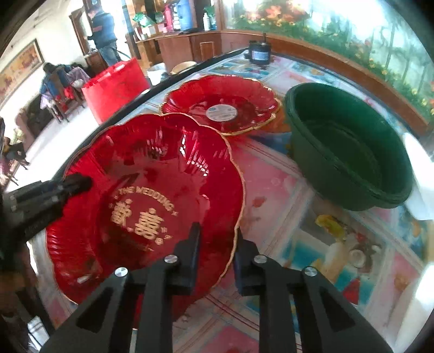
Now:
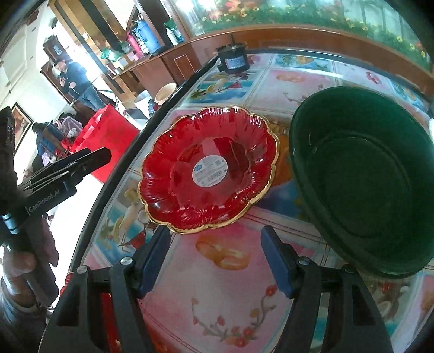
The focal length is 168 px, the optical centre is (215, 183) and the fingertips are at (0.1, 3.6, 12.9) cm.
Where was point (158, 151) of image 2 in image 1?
[184, 90]
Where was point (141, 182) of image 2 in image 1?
[163, 104]
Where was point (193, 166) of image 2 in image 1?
[208, 107]
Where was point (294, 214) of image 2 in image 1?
[284, 152]
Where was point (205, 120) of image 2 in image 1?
[229, 80]
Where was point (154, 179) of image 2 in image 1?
[175, 106]
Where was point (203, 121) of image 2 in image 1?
[228, 80]
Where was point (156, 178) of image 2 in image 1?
[177, 106]
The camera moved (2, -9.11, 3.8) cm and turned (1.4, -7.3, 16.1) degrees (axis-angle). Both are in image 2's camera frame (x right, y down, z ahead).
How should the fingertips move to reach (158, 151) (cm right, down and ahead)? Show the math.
In image 1: (184, 90)
Lens distortion: too large to triangulate
Depth ~ 21.2 cm
Right of the camera ~ -7.6 cm
Down from the camera ~ -4.2 cm
Offset = (right, down, depth) - fingertips = (-7.6, -4.2, 21.2) - (0.1, 3.6, 12.9) = (-7.7, -7.8, 8.3) cm
If I closed now, would that point be between the fingertips? no
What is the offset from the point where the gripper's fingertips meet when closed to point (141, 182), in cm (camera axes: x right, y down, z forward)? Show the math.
In image 1: (163, 104)
Lens distortion: too large to triangulate
Depth ~ 19.0 cm
Right of the camera ~ -8.9 cm
Down from the camera ~ -0.1 cm
Offset = (right, down, depth) - fingertips = (-8.9, -0.1, 19.0) - (0.1, 3.6, 12.9) = (-9.0, -3.7, 6.1) cm
If I closed now, would that point be between the fingertips? no
